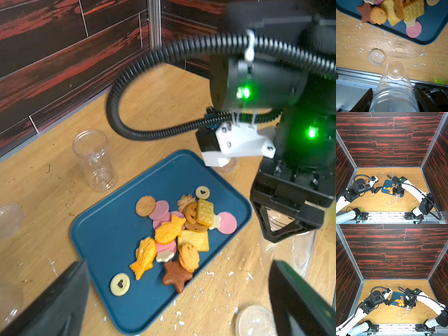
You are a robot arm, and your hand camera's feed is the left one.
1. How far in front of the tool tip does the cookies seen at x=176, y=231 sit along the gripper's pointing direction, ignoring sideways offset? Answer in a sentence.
Along the gripper's pointing direction, the cookies seen at x=176, y=231 lie ahead of the fingertips by 23.3 centimeters.
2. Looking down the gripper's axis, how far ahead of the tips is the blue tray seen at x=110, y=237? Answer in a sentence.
The forward offset of the blue tray seen at x=110, y=237 from the gripper's fingertips along the gripper's axis is 23.6 centimeters.
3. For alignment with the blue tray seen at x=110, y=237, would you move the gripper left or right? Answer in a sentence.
Compared with the jaws, the blue tray seen at x=110, y=237 is off to the left.
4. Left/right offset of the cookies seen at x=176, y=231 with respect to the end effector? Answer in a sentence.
The horizontal offset in the image from the tool tip to the cookies seen at x=176, y=231 is 0.3 centimeters to the right.
